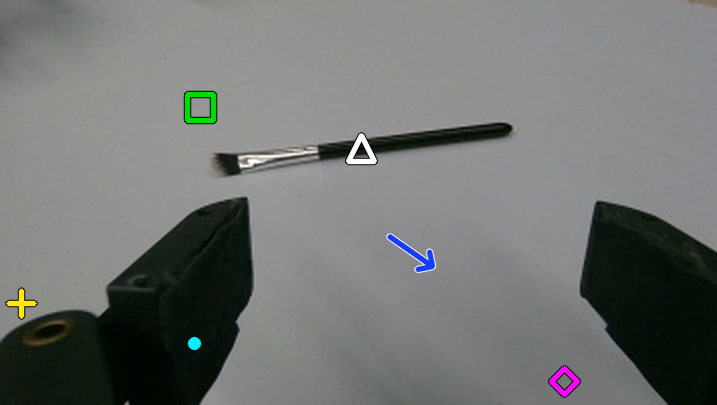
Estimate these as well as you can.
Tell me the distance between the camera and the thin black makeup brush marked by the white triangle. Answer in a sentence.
That's 226 mm.
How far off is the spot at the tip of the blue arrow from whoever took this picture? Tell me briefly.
Estimated at 182 mm.
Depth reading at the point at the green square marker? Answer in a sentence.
I'd estimate 264 mm.
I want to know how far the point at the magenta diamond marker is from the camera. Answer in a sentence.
The depth is 148 mm.
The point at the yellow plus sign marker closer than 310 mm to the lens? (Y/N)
Y
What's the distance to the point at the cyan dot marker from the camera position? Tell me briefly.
Close to 73 mm.
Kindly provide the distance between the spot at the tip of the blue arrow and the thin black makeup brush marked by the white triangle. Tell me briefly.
roughly 76 mm
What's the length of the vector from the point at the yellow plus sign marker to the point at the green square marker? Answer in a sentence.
I'd say 134 mm.
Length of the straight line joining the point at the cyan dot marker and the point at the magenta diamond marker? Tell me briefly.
About 129 mm, straight-line.
